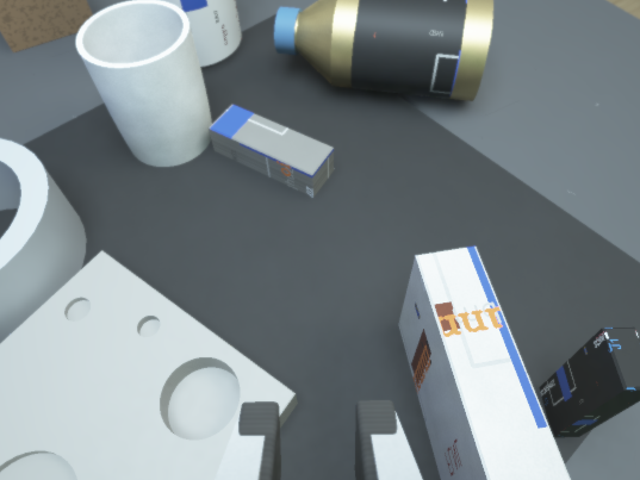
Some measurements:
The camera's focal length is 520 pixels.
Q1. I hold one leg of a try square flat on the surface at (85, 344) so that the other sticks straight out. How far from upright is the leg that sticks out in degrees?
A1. 0 degrees

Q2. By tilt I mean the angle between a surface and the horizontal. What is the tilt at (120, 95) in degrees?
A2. 89 degrees

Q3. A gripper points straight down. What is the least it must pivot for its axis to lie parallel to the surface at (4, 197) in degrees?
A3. 0 degrees

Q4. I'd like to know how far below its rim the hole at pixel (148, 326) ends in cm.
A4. 0.5cm

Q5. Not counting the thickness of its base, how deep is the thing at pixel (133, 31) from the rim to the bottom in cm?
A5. 7.1cm

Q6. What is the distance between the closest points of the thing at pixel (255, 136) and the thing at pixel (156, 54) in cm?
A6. 0.6cm

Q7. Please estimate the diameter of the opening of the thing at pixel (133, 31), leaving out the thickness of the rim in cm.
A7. 5.3cm

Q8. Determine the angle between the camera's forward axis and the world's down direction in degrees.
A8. 32 degrees

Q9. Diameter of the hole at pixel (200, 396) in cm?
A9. 3.5cm

